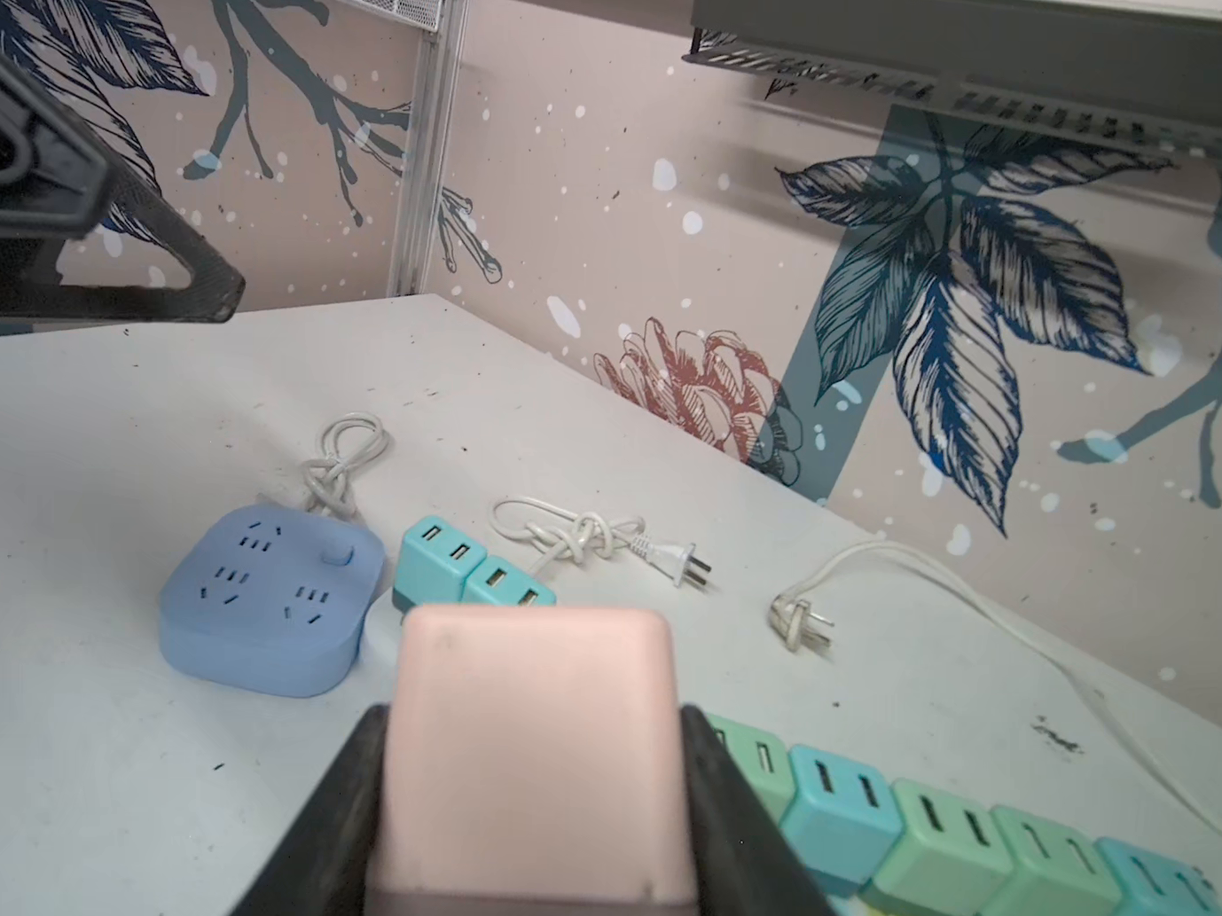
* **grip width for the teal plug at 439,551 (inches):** 1.5
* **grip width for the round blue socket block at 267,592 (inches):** 3.9
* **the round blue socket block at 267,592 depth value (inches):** 12.1
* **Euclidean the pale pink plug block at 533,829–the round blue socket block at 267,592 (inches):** 10.8
